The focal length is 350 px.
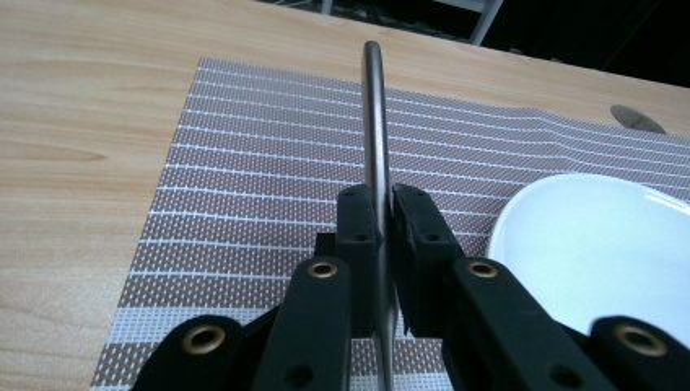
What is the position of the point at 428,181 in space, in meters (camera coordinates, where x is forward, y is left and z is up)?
(0.185, -0.043, 0.008)

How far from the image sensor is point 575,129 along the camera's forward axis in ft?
0.856

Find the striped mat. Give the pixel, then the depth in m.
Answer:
(261, 163), 0.165 m

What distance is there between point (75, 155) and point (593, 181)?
0.247 metres

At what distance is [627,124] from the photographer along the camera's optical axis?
0.952 ft

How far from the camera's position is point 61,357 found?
10.0 centimetres

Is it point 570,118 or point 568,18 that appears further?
point 568,18

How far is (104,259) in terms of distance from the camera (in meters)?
0.120

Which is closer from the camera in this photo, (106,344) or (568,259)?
(106,344)

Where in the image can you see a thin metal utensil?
(375, 147)

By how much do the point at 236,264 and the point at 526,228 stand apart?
12.7cm

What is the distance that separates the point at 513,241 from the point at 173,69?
195 mm

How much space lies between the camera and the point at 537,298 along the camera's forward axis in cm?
14.6

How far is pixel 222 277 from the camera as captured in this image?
0.413 feet

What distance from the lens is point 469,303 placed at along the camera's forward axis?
0.063 m

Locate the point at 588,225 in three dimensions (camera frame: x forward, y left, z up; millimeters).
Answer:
(180, -125, -15)

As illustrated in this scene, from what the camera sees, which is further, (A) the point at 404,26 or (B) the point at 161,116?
(A) the point at 404,26

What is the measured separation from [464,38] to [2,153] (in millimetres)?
2114

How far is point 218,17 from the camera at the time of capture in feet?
0.790
